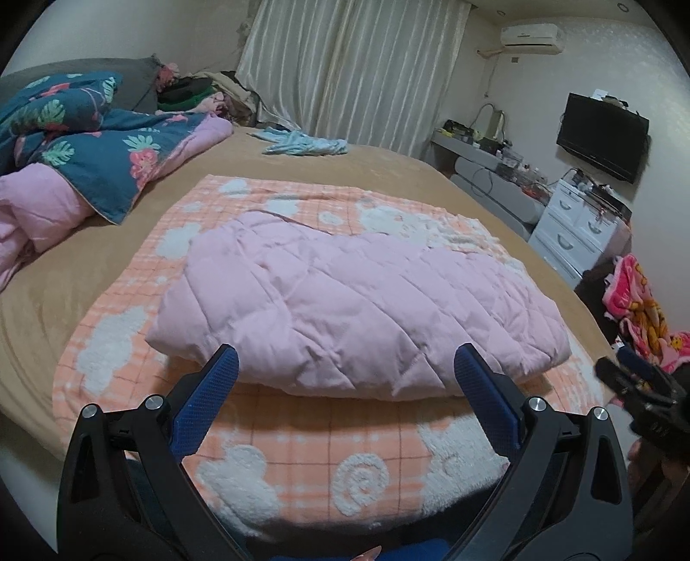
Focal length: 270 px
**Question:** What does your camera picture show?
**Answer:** It shows a folded pink quilted item on a checked blanket on a bed, with black gripper jaws in the foreground.

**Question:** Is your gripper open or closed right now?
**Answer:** It's open.

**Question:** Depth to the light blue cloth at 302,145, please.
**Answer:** 116.9 cm

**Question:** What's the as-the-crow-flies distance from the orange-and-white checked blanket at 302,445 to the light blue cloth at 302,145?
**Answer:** 124.4 cm

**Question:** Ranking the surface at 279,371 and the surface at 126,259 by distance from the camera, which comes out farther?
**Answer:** the surface at 126,259

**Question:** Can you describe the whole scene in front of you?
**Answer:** I'm looking at a bed in a bedroom, with a folded pink quilted item lying on an orange-and-white checked blanket. A teal floral quilt with a pink underside is heaped on the left, and a light blue cloth lies farther back on the bed. Behind the bed are pale curtains, and on the right are a white chest of drawers, a wall-mounted television and an air conditioner.

